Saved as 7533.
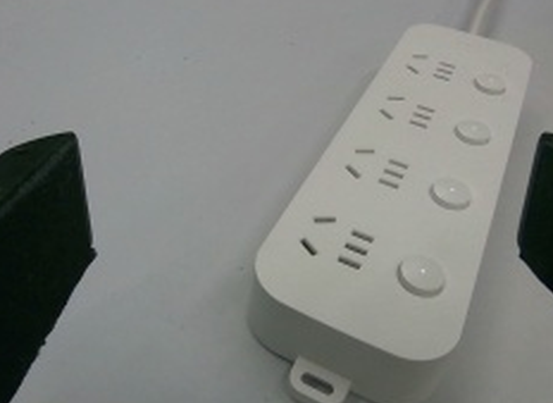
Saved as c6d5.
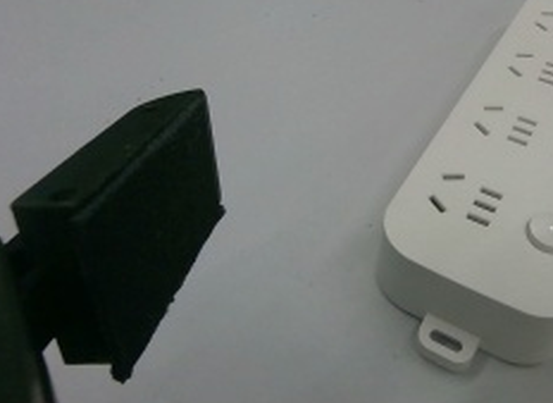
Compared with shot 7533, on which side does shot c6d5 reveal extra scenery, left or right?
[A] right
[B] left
[B] left

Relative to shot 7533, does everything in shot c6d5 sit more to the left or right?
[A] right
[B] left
[A] right

